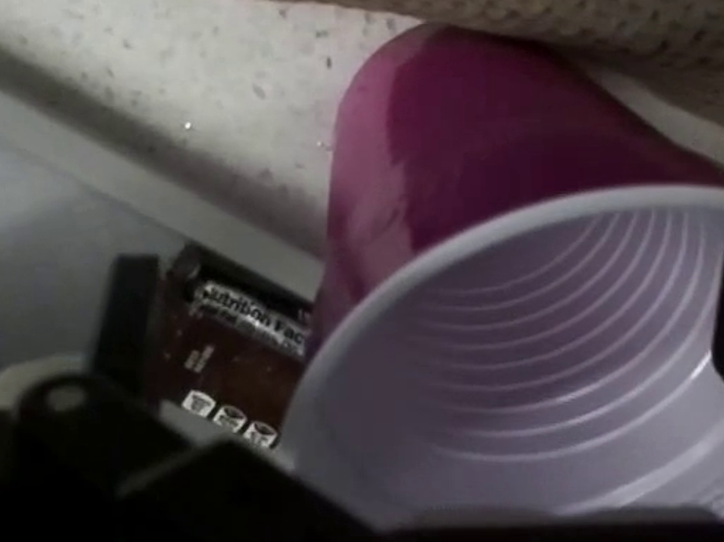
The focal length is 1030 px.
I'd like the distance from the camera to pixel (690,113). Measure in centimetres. Estimated at 25.0 cm.
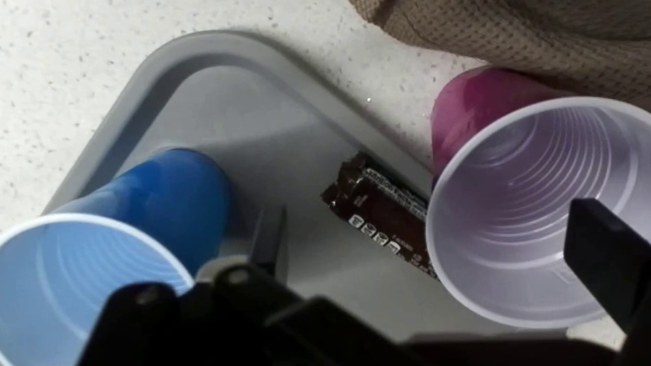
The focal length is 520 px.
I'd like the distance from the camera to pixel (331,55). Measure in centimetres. Estimated at 27.8 cm.
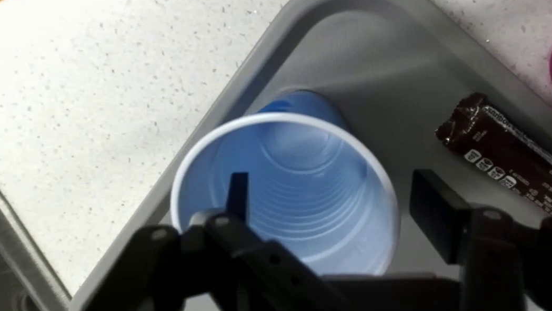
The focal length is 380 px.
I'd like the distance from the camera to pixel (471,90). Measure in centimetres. Estimated at 24.0 cm.
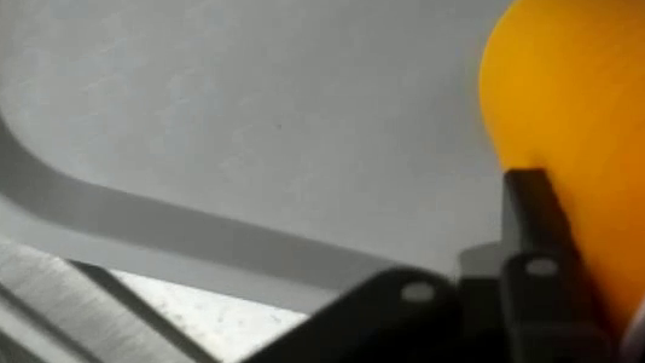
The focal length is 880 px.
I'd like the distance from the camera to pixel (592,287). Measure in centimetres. Estimated at 12.5 cm.
